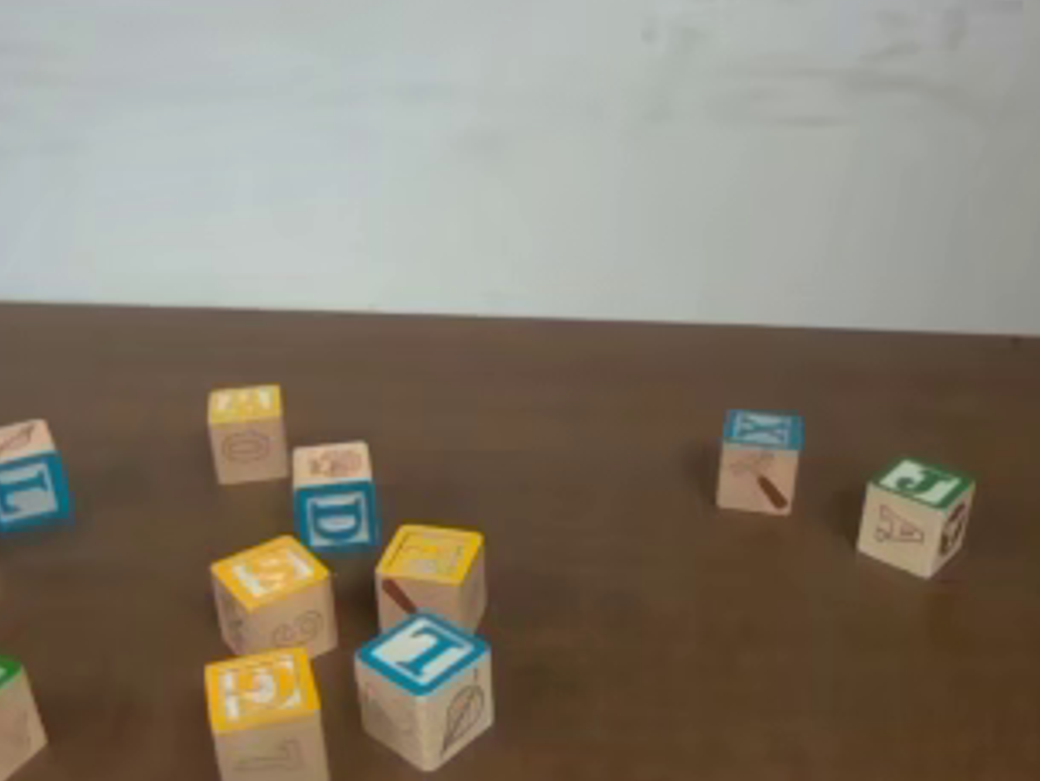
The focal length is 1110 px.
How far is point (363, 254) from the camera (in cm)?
62.5
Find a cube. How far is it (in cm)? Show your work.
Position in the image: (264, 694)
Edge pixels: (216, 736), (320, 717)
Size in pixels = √((320 − 216)² + (736 − 717)²) = 106 px
True size ≈ 2.9 cm
Distance from the camera = focal length × true size / size in pixels = 1110 × 2.9 / 106 = 30.4 cm
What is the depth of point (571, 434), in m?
0.514
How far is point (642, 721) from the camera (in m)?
0.349
